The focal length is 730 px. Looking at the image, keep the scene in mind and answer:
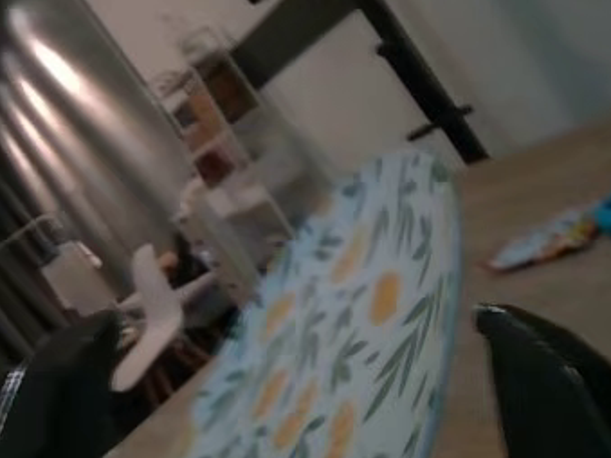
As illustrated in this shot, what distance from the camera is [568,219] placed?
55.5cm

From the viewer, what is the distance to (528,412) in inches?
3.86

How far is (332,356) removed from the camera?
0.201 meters

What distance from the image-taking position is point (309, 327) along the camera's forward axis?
0.236m

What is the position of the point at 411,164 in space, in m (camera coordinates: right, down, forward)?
(0.030, -0.019, 0.214)

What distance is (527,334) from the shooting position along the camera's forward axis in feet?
0.332

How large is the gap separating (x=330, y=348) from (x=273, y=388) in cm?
4.3

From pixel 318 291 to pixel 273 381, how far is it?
34mm

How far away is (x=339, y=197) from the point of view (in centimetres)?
26.5

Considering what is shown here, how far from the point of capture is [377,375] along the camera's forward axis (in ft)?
0.521

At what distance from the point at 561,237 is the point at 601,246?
4.5cm

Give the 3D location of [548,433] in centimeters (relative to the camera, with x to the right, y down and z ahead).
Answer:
(2.9, 2.5, 9.2)

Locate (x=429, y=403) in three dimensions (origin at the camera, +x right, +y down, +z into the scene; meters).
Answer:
(0.021, 0.029, 0.127)

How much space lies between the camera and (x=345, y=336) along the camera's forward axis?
19.9 centimetres

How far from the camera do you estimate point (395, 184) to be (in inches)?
8.61
